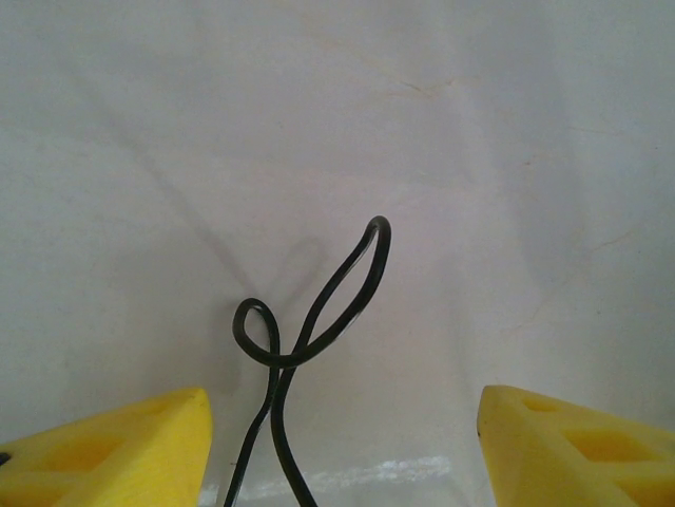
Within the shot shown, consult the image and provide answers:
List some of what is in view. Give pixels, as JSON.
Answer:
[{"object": "black cable", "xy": [281, 365]}]

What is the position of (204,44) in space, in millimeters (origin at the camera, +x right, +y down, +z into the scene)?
(-37, -58, 115)

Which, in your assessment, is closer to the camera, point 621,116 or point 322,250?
point 322,250

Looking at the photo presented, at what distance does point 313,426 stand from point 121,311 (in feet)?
0.20

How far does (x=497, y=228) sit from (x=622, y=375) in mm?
85

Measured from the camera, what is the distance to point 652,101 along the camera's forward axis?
7.11 inches

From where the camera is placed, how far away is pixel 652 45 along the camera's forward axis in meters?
0.18

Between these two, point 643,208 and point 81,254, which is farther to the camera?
point 643,208

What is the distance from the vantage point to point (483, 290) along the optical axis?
144 mm

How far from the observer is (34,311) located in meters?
0.10

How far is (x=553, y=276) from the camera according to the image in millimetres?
156

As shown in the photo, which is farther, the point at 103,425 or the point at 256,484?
the point at 256,484

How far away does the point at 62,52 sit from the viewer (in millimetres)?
103

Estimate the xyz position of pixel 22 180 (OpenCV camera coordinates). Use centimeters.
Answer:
(-7.6, -1.8, 9.9)

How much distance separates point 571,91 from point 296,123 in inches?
4.54

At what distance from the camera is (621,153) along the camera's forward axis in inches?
6.79

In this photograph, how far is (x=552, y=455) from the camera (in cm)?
6.4

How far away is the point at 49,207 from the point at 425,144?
0.11 m
